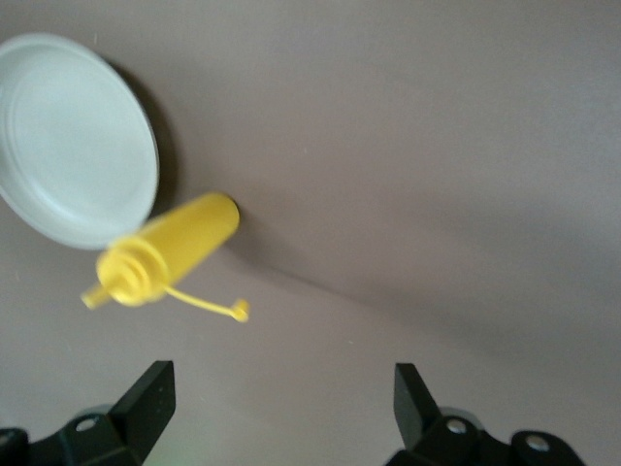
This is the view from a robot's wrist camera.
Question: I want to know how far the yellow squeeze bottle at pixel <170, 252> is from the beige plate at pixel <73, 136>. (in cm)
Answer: about 20.5 cm

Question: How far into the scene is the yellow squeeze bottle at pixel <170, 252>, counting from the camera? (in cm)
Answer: about 26.9 cm

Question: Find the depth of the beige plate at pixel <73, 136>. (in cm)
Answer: about 37.3 cm

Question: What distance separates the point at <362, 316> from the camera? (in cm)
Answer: about 39.5 cm

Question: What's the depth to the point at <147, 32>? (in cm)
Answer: about 33.1 cm

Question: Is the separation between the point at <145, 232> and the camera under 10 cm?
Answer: no

